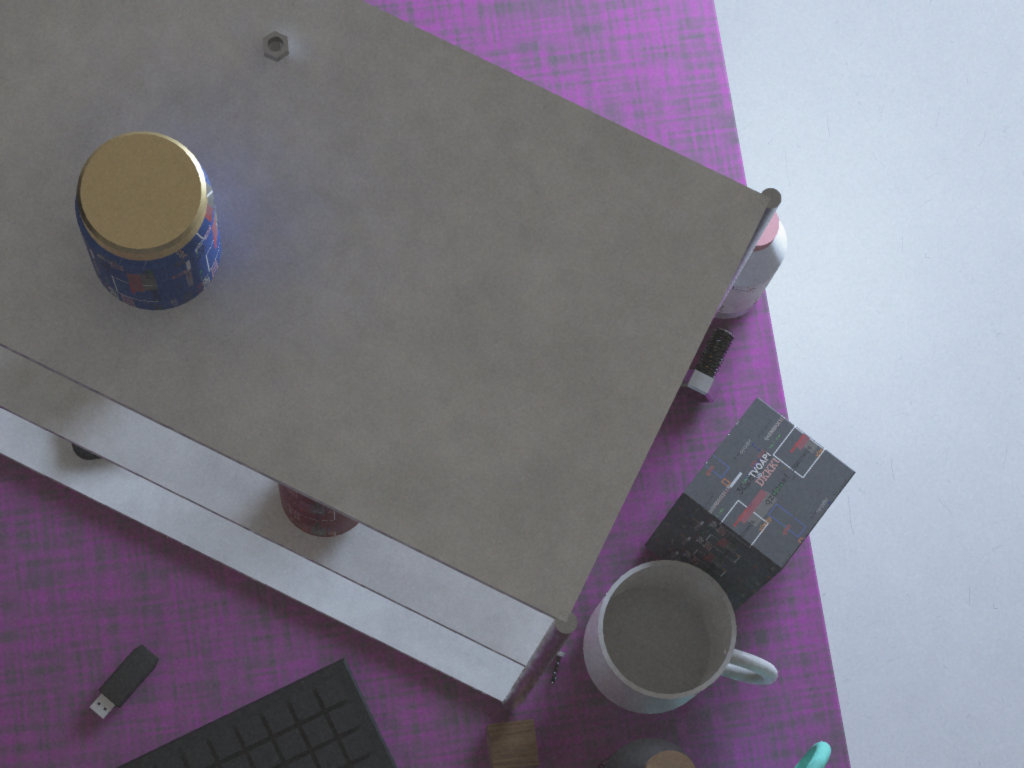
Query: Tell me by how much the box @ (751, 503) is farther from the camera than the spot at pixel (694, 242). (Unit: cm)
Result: 21 centimetres
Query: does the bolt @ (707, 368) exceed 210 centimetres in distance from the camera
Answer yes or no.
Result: no
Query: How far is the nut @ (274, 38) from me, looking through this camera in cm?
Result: 127 centimetres
